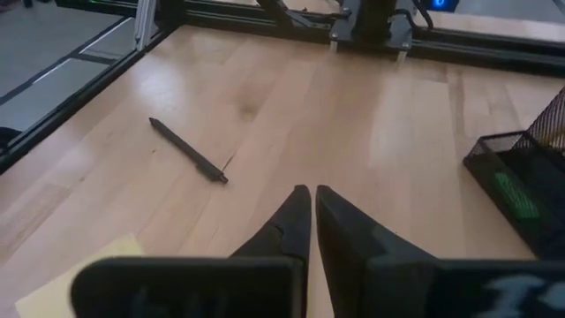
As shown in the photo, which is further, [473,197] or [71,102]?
[71,102]

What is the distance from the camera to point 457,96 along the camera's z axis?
1.294 ft

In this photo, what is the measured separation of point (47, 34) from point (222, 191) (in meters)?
2.85

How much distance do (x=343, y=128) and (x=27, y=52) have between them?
2.67 m

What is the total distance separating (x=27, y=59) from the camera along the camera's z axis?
2.01 meters

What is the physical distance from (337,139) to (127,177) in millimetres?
237

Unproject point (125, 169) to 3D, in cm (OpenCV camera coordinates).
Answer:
(-17.0, 1.1, 31.5)

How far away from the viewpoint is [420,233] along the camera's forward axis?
26.2cm

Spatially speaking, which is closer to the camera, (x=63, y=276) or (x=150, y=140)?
(x=63, y=276)

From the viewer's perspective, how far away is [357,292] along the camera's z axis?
0.212 feet

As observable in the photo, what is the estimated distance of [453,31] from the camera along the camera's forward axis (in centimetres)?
48.1

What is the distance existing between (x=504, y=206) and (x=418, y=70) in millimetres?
246

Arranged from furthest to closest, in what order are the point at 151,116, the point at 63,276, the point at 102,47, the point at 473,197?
the point at 102,47
the point at 151,116
the point at 473,197
the point at 63,276

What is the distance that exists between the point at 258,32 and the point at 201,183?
33.5 centimetres

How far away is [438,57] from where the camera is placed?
17.88 inches

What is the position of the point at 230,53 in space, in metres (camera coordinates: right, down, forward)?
(-0.083, -0.174, 0.478)

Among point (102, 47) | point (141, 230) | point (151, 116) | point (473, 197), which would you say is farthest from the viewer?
point (102, 47)

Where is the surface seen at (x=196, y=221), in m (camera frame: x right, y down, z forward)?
(-0.080, 0.058, 0.272)

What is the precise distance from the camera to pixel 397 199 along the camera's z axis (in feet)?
0.94

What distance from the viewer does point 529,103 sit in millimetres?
385

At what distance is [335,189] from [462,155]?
0.15 metres

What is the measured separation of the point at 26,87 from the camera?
1.79 metres

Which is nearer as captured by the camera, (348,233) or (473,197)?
(348,233)
